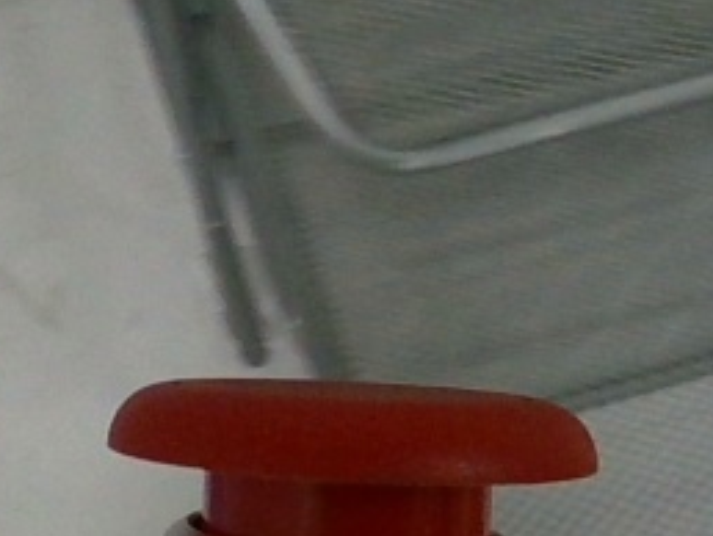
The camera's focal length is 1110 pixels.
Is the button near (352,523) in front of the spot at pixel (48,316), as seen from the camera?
yes

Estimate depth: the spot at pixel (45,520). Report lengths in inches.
about 14.4 in

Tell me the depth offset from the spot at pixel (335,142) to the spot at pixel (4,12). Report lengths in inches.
about 10.8 in

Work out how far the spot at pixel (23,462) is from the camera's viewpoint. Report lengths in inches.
about 14.9 in

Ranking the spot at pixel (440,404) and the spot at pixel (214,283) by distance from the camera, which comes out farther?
the spot at pixel (214,283)

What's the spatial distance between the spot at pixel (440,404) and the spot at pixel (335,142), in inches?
about 6.7 in

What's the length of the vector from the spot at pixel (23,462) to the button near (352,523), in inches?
about 12.8 in

